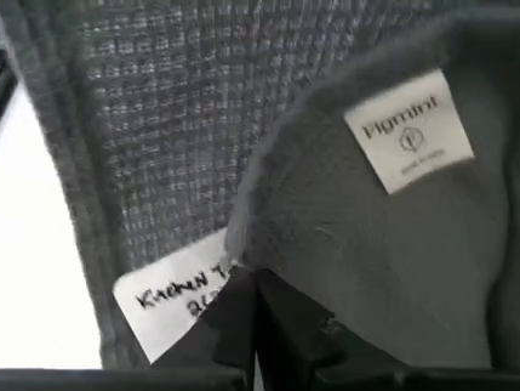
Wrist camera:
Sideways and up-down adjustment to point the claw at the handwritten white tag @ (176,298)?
Left 2 cm / down 0 cm
